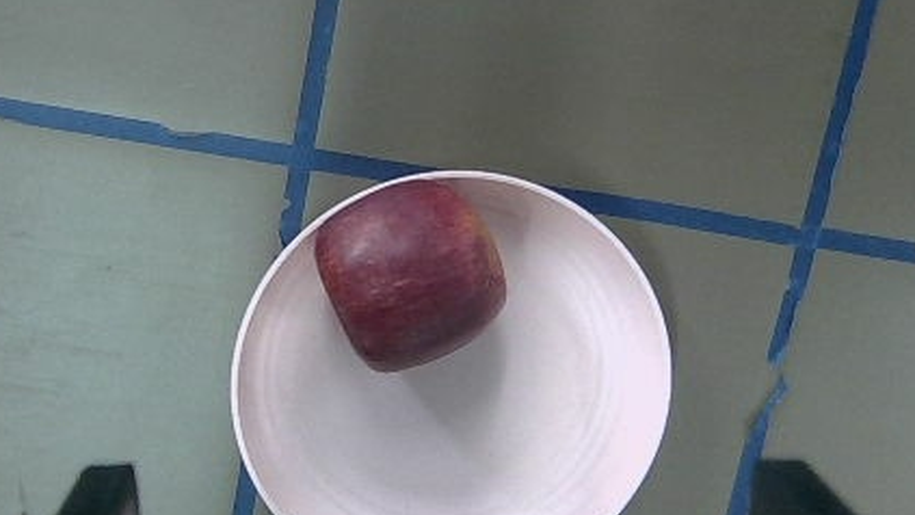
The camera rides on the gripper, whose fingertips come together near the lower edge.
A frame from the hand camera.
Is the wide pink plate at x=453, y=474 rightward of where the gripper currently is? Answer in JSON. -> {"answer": true}
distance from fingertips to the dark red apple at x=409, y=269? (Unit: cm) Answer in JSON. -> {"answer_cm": 23.1}
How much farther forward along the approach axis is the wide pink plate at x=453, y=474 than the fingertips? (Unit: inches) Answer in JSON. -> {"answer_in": 11.9}
